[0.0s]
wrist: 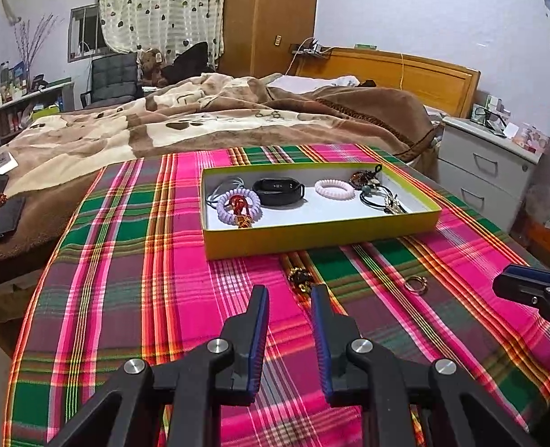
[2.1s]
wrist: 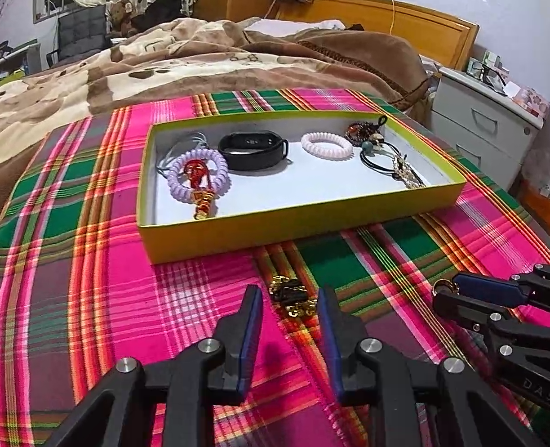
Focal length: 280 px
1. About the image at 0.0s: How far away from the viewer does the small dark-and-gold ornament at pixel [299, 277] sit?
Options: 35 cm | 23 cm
23 cm
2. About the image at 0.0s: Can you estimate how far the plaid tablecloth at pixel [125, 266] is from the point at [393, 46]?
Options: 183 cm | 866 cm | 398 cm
183 cm
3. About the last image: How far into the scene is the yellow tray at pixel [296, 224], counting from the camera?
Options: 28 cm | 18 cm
18 cm
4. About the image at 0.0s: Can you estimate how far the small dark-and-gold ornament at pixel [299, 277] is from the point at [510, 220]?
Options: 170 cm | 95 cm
95 cm
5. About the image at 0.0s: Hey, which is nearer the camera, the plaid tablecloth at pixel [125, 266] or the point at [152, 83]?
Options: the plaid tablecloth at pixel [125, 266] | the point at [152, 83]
the plaid tablecloth at pixel [125, 266]
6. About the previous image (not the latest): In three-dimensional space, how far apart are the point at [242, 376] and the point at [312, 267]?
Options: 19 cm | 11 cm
19 cm
